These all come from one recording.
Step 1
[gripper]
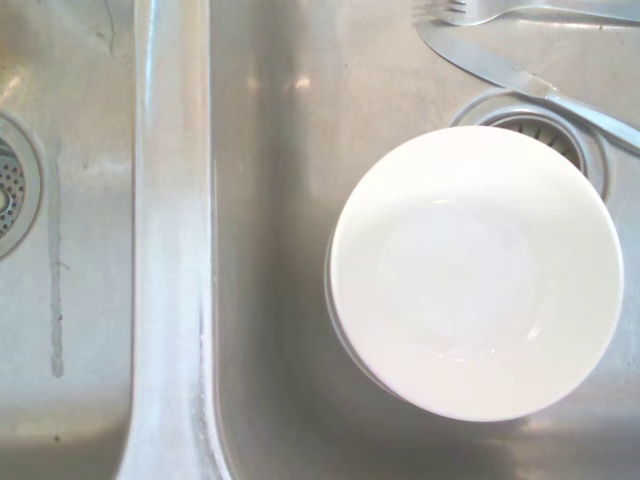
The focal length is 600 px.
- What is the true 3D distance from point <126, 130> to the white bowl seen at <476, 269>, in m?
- Point <126, 130> and the white bowl seen at <476, 269> are 0.241 m apart.
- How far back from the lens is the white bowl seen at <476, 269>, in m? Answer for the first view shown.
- The range from the camera to the white bowl seen at <476, 269> is 0.318 m.
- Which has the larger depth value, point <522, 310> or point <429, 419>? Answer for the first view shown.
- Of point <522, 310> and point <429, 419>, the more remote from the camera is point <429, 419>.
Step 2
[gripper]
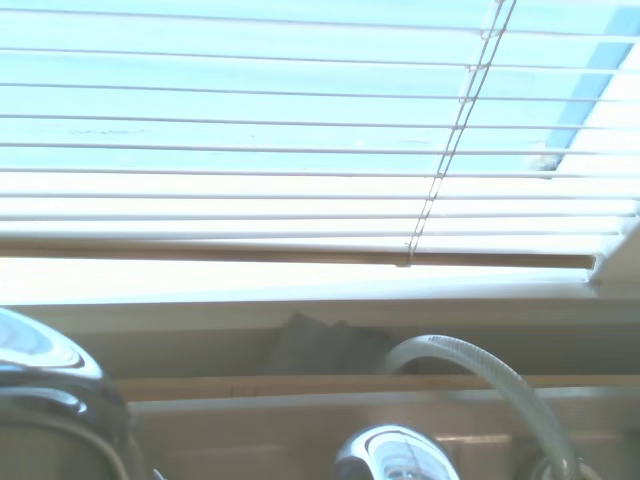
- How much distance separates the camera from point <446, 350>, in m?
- The depth of point <446, 350> is 0.354 m.
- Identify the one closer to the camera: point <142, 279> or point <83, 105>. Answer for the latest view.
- Measured from the camera, the closer of point <142, 279> and point <83, 105> is point <83, 105>.
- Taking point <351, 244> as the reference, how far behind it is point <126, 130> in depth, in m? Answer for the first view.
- Relative to the camera, point <126, 130> is deeper than point <351, 244> by 0.091 m.
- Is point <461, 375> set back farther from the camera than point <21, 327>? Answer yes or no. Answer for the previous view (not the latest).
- no
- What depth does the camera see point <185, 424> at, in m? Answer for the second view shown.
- Point <185, 424> appears at a camera distance of 0.339 m.
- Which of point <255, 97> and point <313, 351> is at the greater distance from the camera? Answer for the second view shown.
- Between point <313, 351> and point <255, 97>, the one that lies farther from the camera is point <313, 351>.
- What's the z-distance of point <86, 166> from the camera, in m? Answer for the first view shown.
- The distance between the camera and point <86, 166> comes out to 0.395 m.
